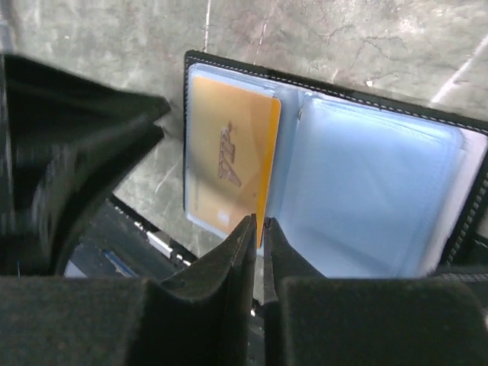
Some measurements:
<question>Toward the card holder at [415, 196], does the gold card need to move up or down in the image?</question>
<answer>Down.</answer>
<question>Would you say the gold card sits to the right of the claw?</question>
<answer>No.</answer>
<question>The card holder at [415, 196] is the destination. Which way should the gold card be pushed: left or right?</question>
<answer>Right.</answer>
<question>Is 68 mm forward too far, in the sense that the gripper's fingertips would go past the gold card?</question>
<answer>Yes.</answer>
